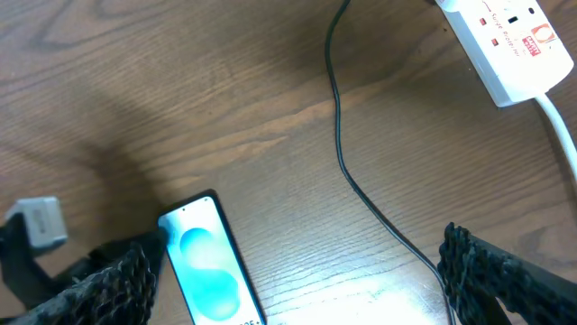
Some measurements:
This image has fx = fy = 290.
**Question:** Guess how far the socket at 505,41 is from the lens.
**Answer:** 0.262 metres.

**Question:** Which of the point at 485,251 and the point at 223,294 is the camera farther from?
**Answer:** The point at 223,294.

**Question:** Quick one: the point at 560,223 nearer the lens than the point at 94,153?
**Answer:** Yes.

